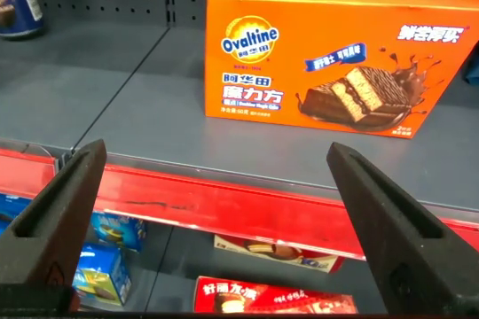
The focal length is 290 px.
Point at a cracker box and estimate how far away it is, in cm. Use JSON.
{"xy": [226, 296], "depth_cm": 46.0}
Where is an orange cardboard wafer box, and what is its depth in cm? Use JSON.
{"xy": [330, 65], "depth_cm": 22.0}
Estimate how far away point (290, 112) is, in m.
0.255
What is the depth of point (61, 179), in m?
0.095
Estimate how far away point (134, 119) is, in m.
0.268
